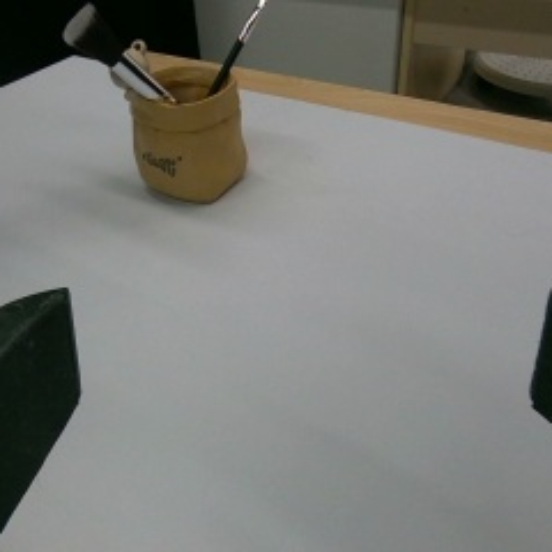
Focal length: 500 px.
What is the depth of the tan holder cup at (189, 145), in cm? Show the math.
Actual span: about 10.0 cm
Endpoints: (180, 68), (196, 201)
Span in the image = sqrt((196 - 180)^2 + (201 - 68)^2) = 134 px
Distance = focal length * actual span / span in the image = 500 * 10.0 / 134 = 37.3 cm
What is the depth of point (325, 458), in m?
0.214
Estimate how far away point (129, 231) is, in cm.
35.1
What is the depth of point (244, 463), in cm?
21.5
